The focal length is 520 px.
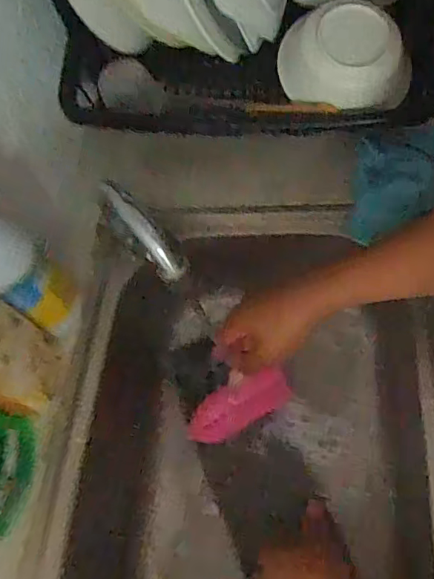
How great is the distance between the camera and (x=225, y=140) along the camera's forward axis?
1.910ft

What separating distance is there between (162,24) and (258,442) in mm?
513

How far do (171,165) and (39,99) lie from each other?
0.528 feet

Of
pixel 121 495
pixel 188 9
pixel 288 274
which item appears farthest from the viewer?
pixel 121 495

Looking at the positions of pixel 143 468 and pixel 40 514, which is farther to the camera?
pixel 143 468

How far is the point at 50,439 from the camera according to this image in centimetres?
55.4

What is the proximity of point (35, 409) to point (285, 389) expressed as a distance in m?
0.30

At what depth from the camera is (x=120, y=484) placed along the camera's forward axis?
2.364ft

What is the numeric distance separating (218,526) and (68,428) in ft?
0.77

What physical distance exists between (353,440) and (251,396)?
13.8cm

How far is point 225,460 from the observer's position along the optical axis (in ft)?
2.32

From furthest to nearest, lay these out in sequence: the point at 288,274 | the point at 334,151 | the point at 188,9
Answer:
the point at 288,274 > the point at 334,151 > the point at 188,9

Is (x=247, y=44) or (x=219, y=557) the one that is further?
(x=219, y=557)

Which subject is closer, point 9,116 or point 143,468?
point 9,116

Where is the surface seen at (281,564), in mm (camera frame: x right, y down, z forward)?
(63, 241, 520)

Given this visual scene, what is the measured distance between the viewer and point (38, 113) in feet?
1.94

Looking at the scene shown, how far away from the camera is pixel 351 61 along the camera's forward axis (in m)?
0.51

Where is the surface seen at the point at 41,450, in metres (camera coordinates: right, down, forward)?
(-0.157, 0.141, 0.546)

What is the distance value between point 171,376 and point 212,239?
21.2cm

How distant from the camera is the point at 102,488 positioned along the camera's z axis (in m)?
0.71

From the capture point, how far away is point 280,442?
700mm

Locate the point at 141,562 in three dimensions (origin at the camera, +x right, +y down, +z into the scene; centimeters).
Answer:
(-7.9, 30.1, 68.1)

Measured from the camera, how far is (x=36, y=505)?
1.799 ft
